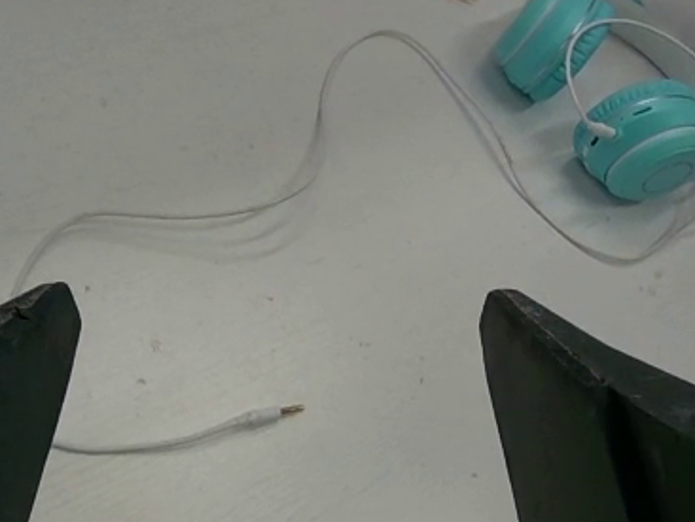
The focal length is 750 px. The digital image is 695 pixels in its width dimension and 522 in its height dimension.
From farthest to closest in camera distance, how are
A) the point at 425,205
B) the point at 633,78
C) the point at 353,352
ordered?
the point at 633,78
the point at 425,205
the point at 353,352

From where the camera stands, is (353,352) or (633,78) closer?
(353,352)

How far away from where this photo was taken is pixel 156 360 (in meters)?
0.36

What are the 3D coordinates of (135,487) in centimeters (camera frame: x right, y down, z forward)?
(-9.6, 10.2, 33.5)

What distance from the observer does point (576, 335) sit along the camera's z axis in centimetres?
11.7

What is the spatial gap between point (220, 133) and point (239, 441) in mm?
183

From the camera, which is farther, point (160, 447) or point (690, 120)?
point (690, 120)

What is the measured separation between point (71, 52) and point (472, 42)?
28.9cm

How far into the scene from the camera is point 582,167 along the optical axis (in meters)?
0.53

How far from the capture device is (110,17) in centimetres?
45.2

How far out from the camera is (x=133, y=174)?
0.41 meters

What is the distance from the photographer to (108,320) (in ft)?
1.20

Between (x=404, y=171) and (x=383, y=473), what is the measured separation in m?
0.19

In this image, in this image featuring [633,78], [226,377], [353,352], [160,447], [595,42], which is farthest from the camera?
[633,78]

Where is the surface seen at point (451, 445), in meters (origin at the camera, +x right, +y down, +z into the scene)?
(0.054, 0.096, 0.398)

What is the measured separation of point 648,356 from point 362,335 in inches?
7.32

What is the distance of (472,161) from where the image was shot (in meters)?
0.50

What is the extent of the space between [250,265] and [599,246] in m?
0.24

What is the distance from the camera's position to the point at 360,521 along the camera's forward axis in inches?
14.31

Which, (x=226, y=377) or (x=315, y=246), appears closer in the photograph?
(x=226, y=377)

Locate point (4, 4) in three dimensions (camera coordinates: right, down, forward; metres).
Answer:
(-0.208, -0.155, 0.429)

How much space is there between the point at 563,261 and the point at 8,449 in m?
0.41

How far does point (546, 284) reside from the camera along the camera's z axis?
469mm
